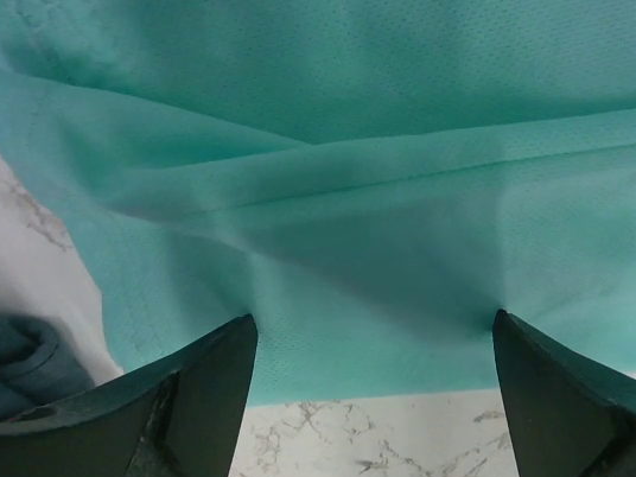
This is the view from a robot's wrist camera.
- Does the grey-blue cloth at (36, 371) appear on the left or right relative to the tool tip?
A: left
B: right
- A: left
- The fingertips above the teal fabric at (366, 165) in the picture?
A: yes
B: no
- B: no
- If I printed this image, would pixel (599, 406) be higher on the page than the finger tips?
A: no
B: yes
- A: no
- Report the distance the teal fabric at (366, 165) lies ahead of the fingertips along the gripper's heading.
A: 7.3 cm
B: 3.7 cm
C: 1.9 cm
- C: 1.9 cm
